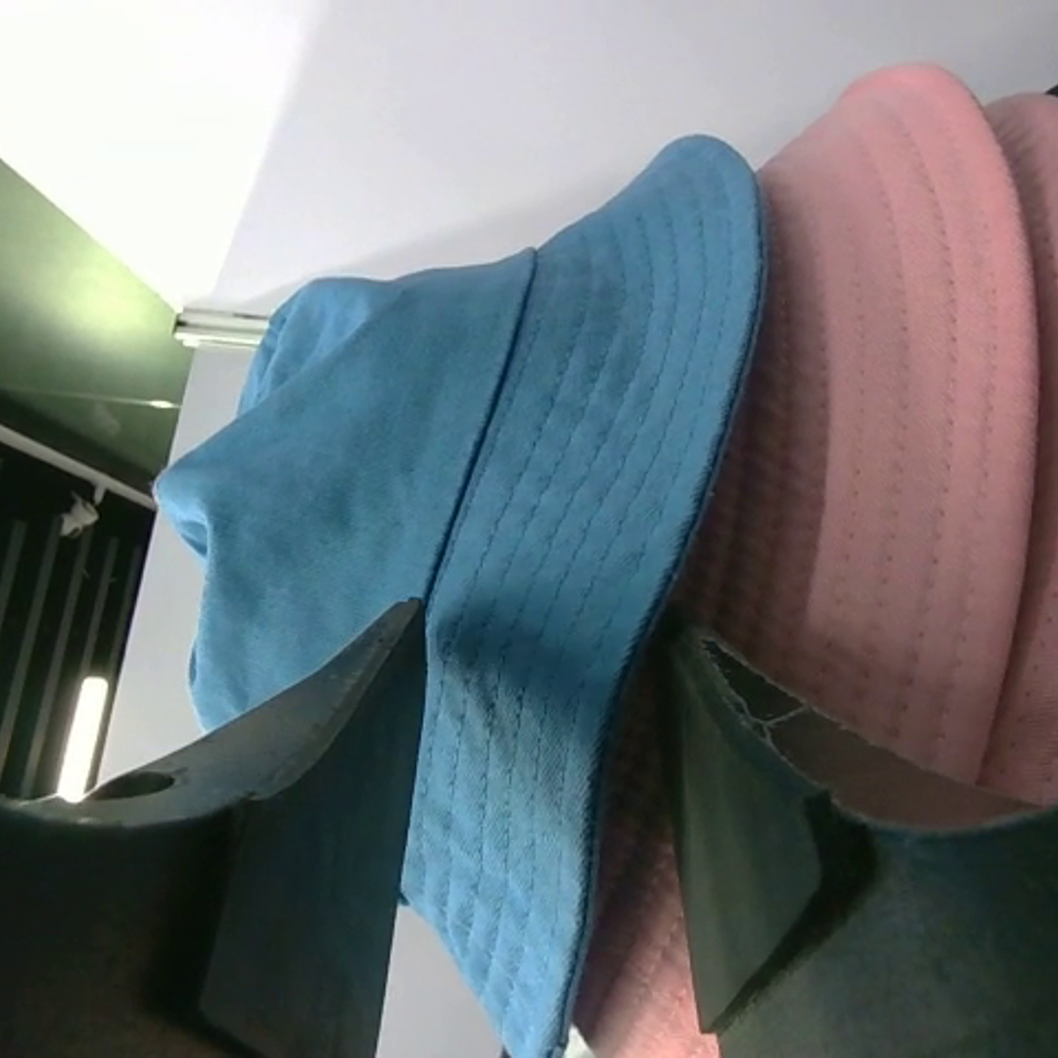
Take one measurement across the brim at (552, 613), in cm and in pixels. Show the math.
True size ≈ 16.6 cm
Edges: (458, 963), (680, 144)
Size in pixels = √((680 − 458)² + (963 − 144)²) = 849 px
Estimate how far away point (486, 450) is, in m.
0.156
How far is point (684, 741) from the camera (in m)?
0.119
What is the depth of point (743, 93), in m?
0.487
